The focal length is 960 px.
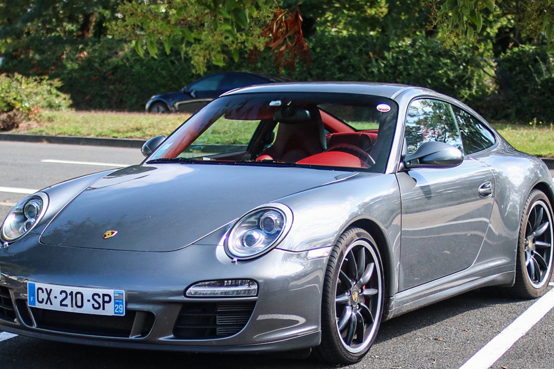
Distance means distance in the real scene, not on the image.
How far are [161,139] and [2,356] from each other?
1.94m

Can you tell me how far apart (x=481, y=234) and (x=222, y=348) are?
2.25m

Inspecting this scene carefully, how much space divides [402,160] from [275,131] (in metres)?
0.89

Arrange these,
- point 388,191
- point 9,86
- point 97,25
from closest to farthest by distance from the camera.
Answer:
point 388,191 < point 9,86 < point 97,25

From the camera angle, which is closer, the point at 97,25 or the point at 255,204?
the point at 255,204

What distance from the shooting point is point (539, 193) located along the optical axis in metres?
6.74

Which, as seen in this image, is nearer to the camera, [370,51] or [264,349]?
[264,349]

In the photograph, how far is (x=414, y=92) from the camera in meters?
5.97

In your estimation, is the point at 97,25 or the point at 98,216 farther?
the point at 97,25

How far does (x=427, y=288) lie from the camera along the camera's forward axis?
5523 mm

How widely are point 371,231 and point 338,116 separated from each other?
45.3 inches

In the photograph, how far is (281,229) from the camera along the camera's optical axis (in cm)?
459

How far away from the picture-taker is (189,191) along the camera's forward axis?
5.04 m

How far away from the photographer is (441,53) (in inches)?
975

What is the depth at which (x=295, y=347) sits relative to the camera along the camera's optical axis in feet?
15.0

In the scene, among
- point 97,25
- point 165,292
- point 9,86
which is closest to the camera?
point 165,292

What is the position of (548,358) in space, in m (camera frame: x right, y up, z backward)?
(1.41, -0.91, -5.08)

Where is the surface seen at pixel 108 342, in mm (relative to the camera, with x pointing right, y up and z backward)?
(-792, -744, -4466)

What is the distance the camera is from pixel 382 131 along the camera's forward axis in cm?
559

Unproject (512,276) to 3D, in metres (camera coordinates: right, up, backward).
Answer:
(1.53, -0.60, -6.38)

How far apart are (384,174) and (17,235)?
2016 millimetres

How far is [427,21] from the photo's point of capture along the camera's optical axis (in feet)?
84.5

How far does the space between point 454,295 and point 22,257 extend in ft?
9.37
